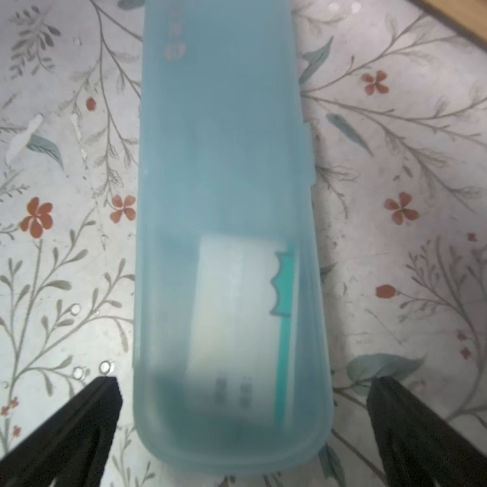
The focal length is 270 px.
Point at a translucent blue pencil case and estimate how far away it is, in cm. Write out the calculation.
Location: (227, 246)
Edge pixels: (137, 236), (314, 236)
Apparent size = 314 - 137 = 177 px
True size: about 8.6 cm
Depth = focal length * true size / apparent size = 270 * 8.6 / 177 = 13.1 cm
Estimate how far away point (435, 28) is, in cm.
14.4
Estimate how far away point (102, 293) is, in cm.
13.1
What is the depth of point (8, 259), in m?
0.14
